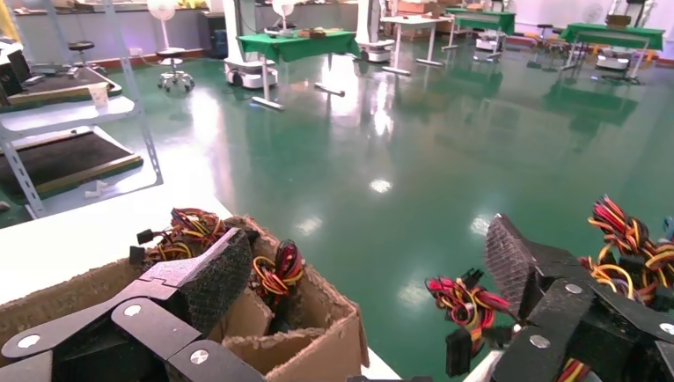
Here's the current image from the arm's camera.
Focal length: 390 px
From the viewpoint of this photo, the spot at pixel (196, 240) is 21.4 inches away.
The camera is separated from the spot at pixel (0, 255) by 34.9 inches.
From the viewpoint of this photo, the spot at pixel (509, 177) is 107.8 inches away.
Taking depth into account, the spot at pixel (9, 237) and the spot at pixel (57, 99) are 38.2 inches apart.
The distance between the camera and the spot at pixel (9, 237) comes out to 37.3 inches.
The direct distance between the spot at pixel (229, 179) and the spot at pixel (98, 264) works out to 73.1 inches.
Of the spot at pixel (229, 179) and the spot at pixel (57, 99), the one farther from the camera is the spot at pixel (229, 179).
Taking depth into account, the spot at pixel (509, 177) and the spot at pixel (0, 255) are 108.2 inches apart.
